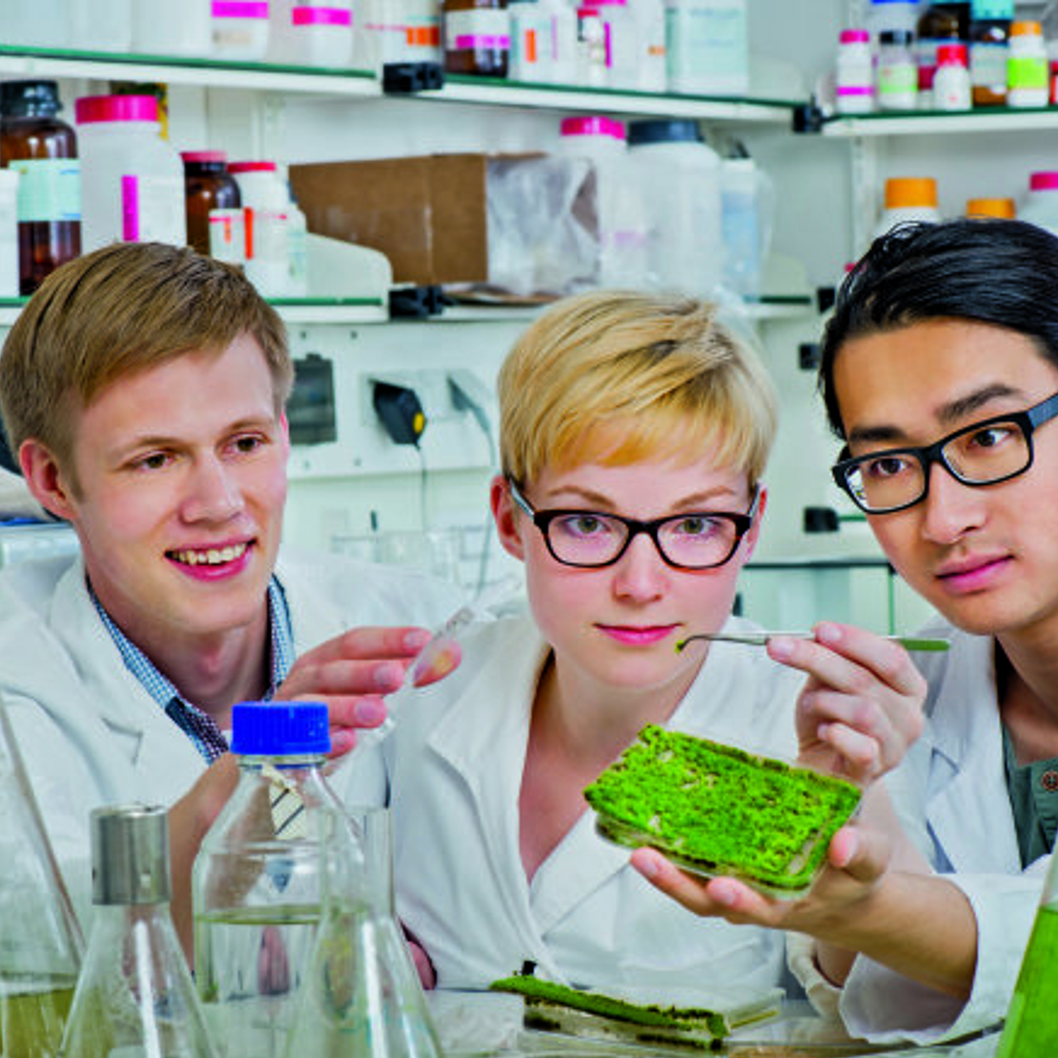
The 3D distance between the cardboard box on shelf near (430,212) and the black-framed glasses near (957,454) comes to 1.5 m.
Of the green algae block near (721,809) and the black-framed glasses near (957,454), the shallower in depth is the green algae block.
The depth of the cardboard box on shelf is 3.4 m.
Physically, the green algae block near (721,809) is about 0.1 m in length.
